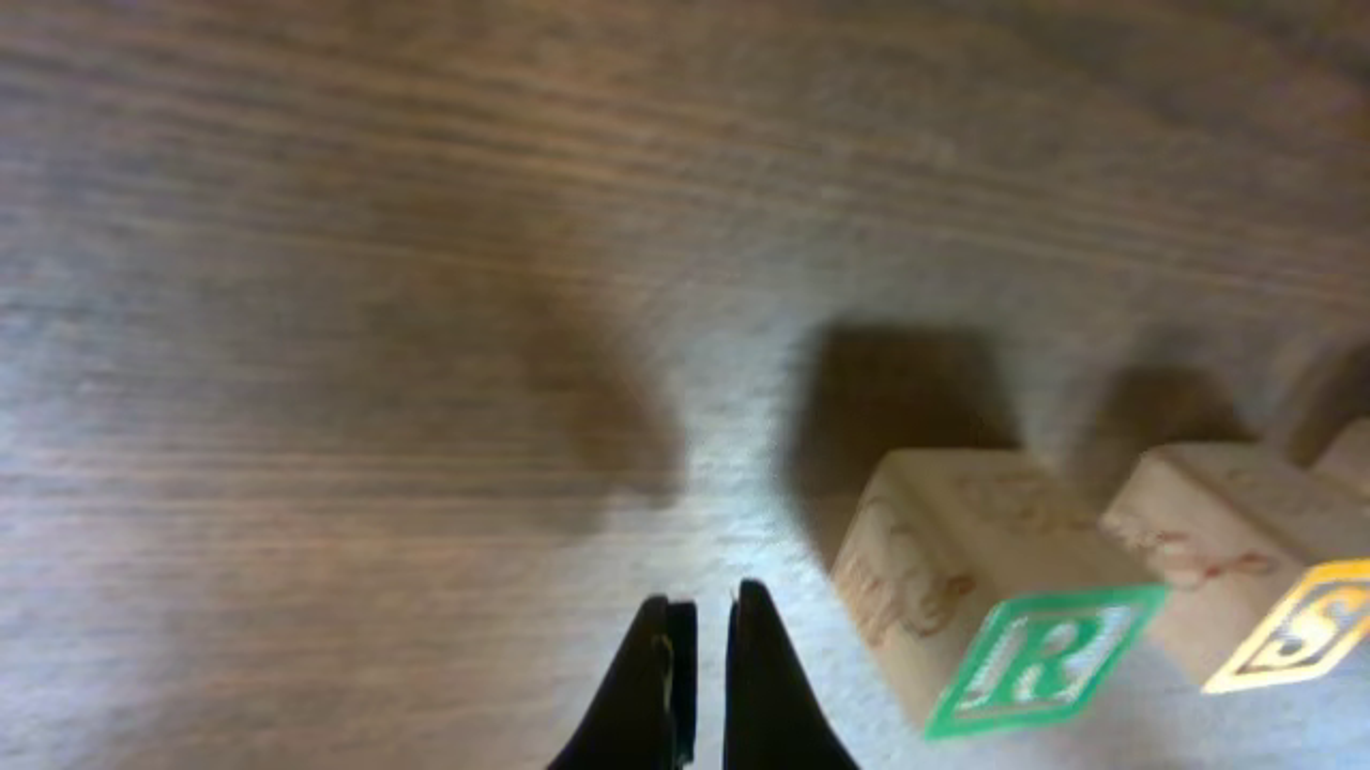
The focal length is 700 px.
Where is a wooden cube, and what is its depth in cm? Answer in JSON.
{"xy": [1000, 606], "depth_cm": 8.7}
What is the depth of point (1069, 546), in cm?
9.7
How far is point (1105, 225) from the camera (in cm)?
9.9
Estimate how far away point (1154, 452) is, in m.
0.127
